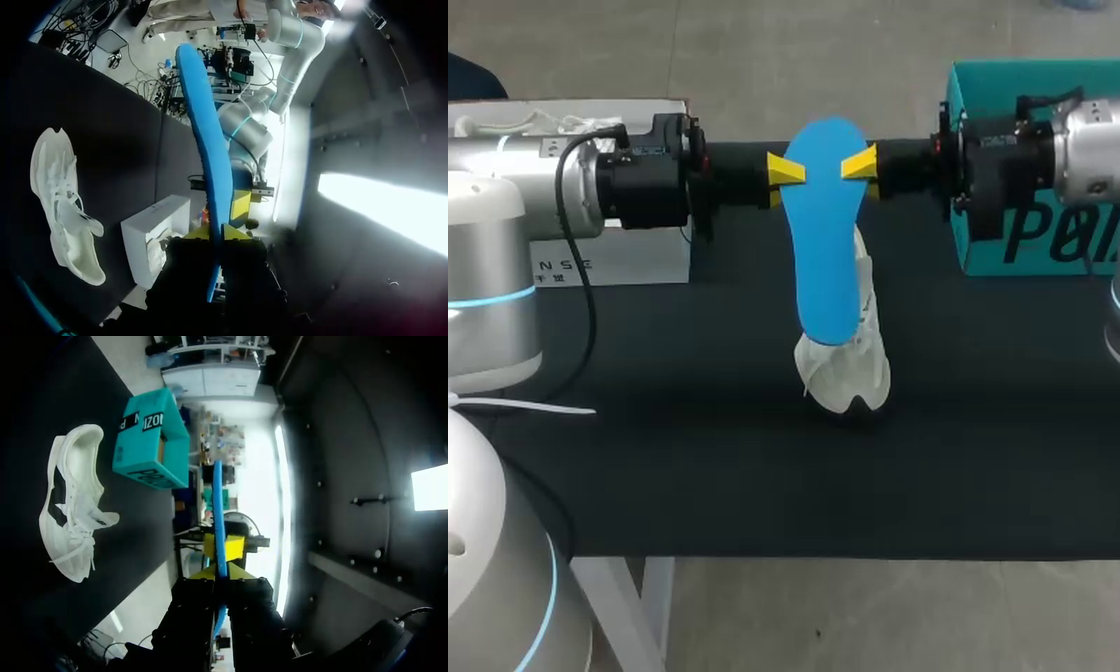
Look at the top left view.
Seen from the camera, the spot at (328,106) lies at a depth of 2.82 m.
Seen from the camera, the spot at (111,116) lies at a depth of 0.28 m.
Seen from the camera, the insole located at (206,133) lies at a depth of 0.10 m.
